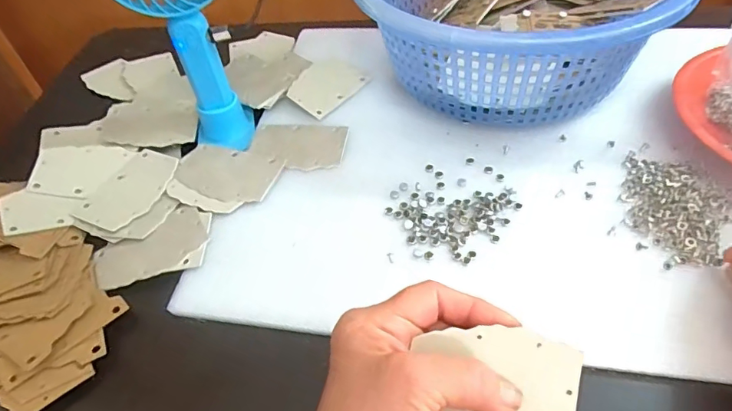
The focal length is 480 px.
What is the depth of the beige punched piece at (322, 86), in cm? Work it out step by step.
Opposite edges: (303, 109), (351, 65)
Physical size ≈ 6.4 cm
Apparent size = sqrt((351 - 303)^2 + (109 - 65)^2) = 65 px
Distance = focal length * physical size / apparent size = 480 * 6.4 / 65 = 47.3 cm
